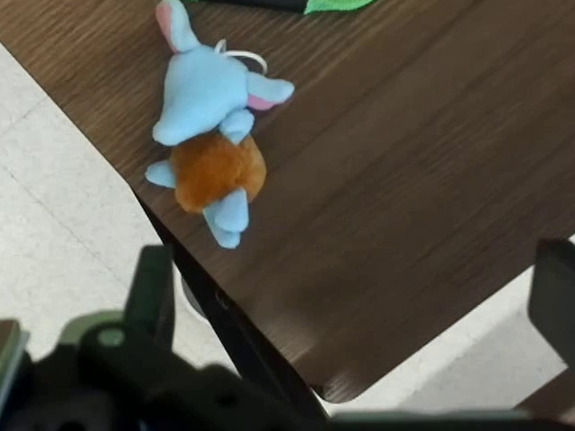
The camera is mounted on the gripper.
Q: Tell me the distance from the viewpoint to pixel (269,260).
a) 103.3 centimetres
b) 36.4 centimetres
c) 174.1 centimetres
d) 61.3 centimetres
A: b)
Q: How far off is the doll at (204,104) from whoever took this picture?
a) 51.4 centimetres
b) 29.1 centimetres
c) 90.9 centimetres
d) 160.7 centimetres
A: b)
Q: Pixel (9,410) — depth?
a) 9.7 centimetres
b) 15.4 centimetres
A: a)
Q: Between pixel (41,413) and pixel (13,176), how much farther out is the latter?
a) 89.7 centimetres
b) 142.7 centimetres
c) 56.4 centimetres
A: a)
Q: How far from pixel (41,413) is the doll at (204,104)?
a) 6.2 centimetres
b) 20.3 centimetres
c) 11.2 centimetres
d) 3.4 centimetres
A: b)
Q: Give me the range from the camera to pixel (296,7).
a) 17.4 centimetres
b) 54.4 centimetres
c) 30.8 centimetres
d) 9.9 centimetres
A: c)
